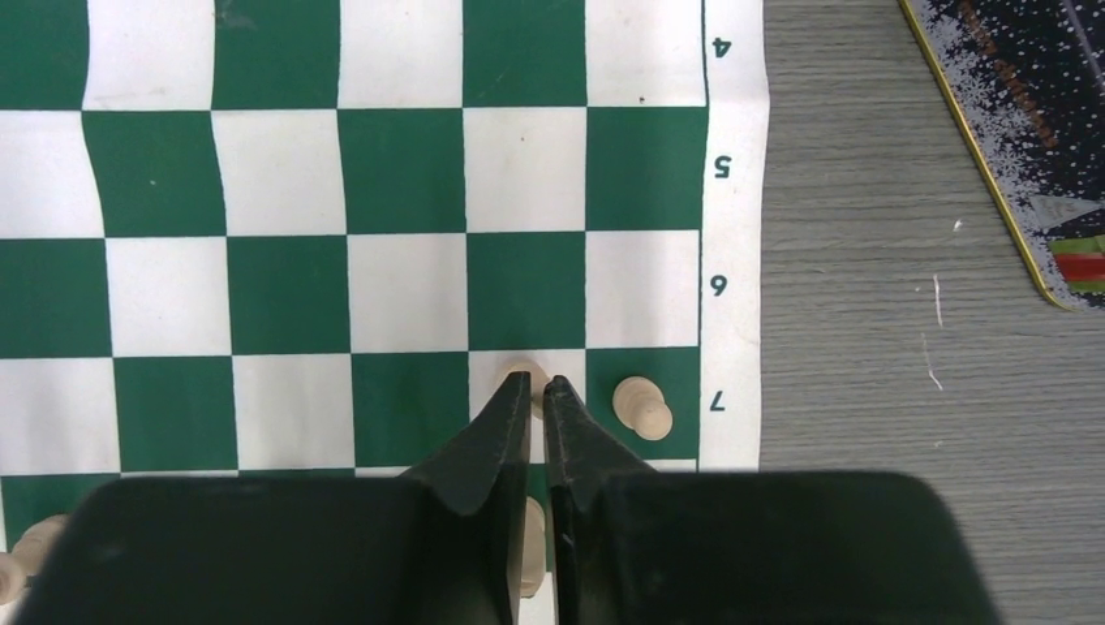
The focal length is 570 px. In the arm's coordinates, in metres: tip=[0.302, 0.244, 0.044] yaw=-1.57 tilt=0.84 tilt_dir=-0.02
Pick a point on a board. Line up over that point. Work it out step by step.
Board: at (355, 198)
Spot straight below the gripper: (534, 372)
Offset right in the image ≈ -0.054 m
Offset up in the image ≈ 0.054 m
Image right, in the arm's axes = (cos(yaw), sin(yaw)) = (cos(-1.57), sin(-1.57)) = (0.001, -1.000)
Image up, in the arm's axes = (-sin(yaw), cos(yaw)) = (1.000, 0.001)
Move = offset right × image right + offset up × image up = -0.054 × (0.001, -1.000) + 0.054 × (1.000, 0.001) = (0.054, 0.054) m
New position = tip + move = (0.302, 0.244) + (0.054, 0.054) = (0.356, 0.298) m
Distance to move = √(0.054² + 0.054²) = 0.076 m
Already lined up (within 0.02 m)? 0.076 ≥ 0.02, so no
